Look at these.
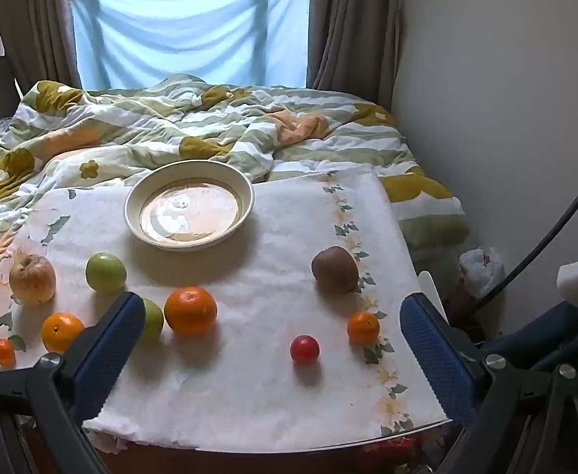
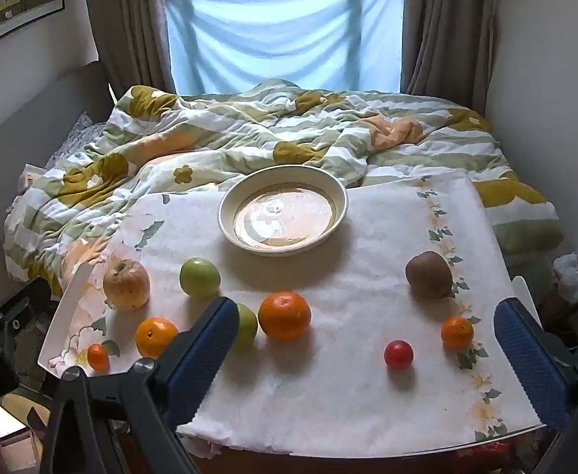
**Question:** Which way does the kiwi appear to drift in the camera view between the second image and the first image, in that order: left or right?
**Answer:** Left

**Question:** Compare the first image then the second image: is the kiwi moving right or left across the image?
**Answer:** Right

